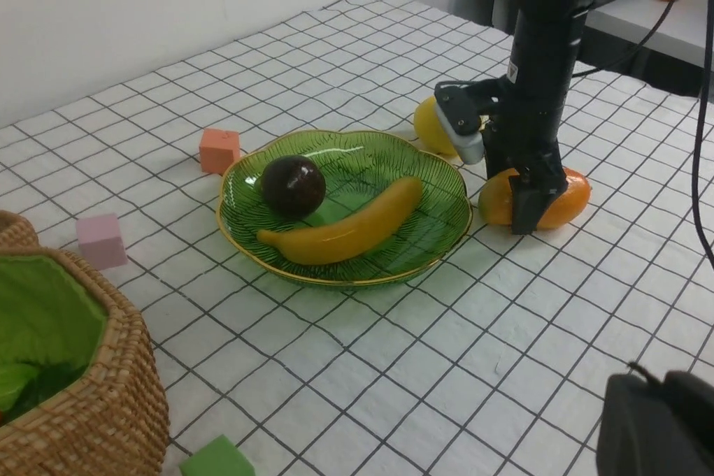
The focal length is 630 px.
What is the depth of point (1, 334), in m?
0.443
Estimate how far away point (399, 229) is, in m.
0.648
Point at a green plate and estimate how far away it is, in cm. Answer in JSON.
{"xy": [361, 158], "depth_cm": 71.8}
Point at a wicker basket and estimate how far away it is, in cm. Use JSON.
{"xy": [77, 451], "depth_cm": 34.2}
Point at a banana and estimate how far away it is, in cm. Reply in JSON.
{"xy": [323, 245], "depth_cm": 56.9}
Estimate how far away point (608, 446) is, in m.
0.113
